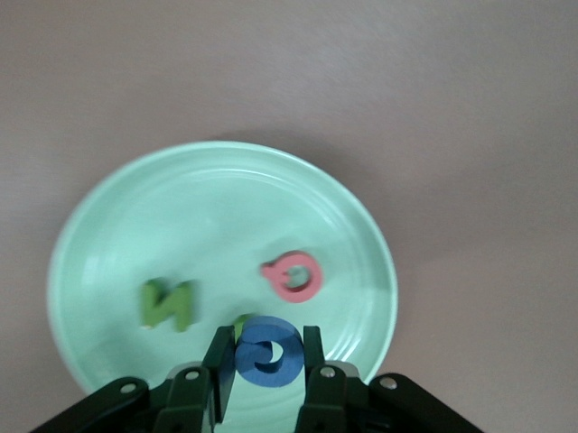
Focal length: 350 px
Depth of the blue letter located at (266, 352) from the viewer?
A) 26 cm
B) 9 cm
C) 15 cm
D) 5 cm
C
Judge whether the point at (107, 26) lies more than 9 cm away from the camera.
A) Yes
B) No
A
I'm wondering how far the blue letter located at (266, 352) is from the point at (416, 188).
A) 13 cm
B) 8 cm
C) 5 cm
A
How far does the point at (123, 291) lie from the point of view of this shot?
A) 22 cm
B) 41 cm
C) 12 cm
A
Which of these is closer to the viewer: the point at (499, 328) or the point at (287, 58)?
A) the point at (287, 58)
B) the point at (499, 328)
A
